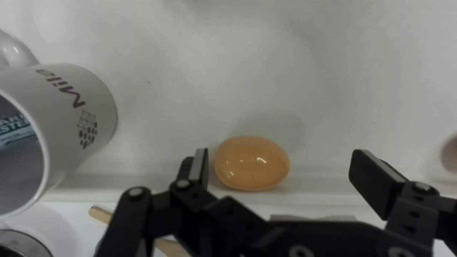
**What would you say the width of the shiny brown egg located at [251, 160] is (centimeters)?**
4.2cm

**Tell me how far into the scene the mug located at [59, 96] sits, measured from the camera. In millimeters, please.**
161mm

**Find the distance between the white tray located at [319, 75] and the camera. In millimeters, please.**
222mm

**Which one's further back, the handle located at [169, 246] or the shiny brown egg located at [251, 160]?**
The handle

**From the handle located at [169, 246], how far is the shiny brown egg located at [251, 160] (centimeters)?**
13.3cm

